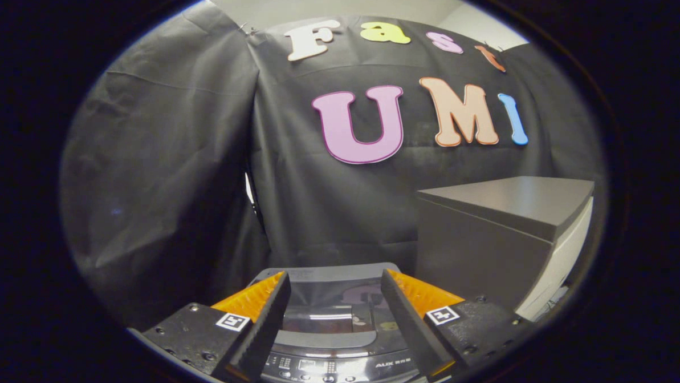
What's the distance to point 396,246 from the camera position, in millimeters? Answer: 485
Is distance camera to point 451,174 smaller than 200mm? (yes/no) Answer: no
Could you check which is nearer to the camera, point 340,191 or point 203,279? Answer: point 203,279
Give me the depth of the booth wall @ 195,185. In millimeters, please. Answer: 296
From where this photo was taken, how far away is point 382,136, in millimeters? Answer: 474
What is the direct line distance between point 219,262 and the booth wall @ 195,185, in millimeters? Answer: 206
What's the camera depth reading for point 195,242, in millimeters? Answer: 274
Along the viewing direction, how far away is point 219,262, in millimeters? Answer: 333
